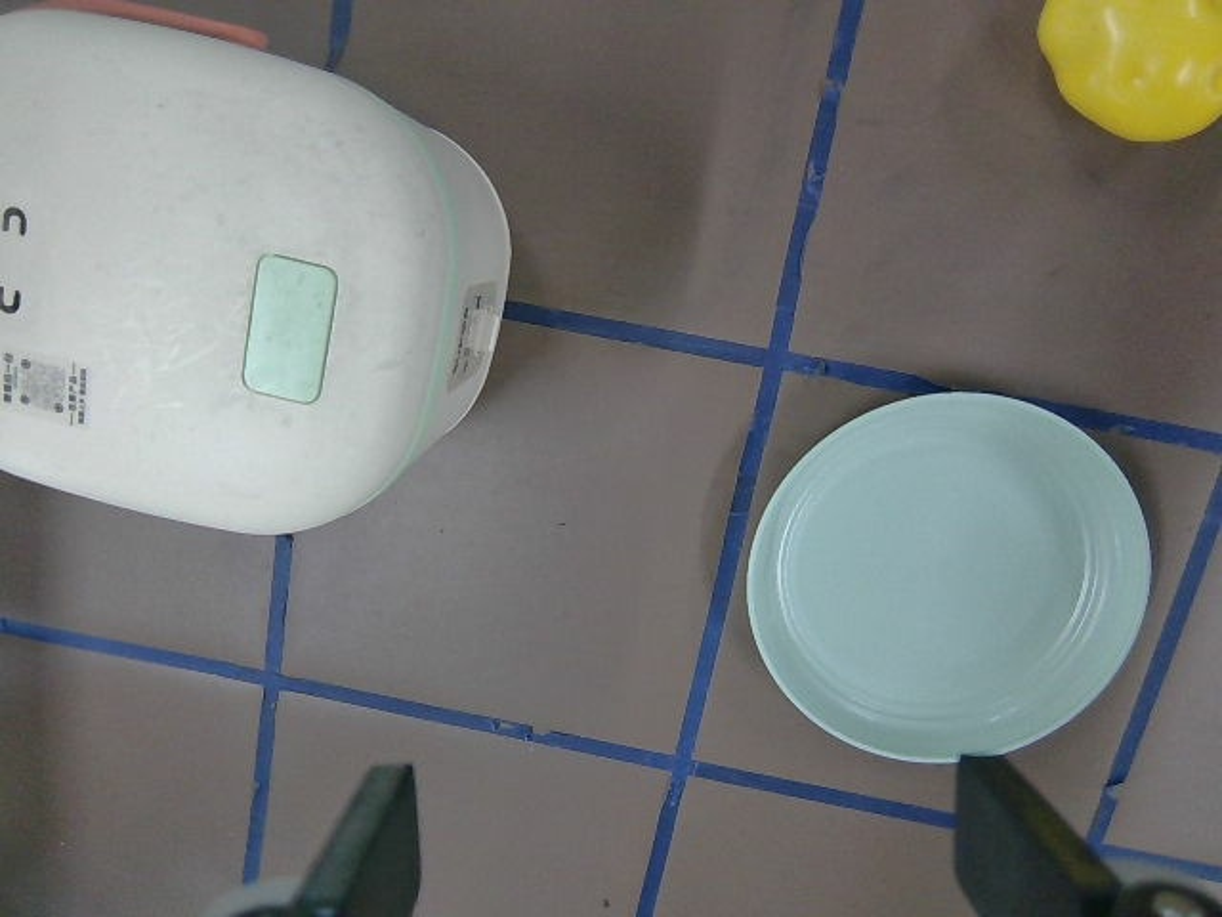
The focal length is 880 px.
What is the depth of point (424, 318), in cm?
29.5
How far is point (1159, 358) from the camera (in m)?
0.44
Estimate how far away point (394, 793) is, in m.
0.14
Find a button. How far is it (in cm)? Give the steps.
Location: (294, 291)
Edges: (279, 397), (299, 263)
Apparent span = √((299 - 279)² + (397 - 263)²) = 135 px
Real span ≈ 4.4 cm
Distance from the camera = focal length × real span / apparent span = 880 × 4.4 / 135 = 28.7 cm
